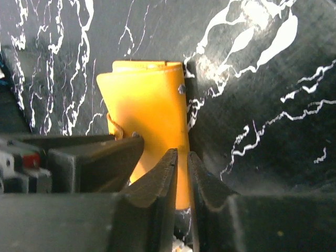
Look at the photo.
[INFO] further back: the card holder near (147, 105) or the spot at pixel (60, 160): card holder near (147, 105)
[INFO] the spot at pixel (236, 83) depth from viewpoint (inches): 4.9
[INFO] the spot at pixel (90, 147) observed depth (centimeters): 13.2
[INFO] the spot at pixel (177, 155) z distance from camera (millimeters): 148
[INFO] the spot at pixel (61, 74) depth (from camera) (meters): 0.285
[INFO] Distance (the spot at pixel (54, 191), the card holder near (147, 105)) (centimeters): 7.6
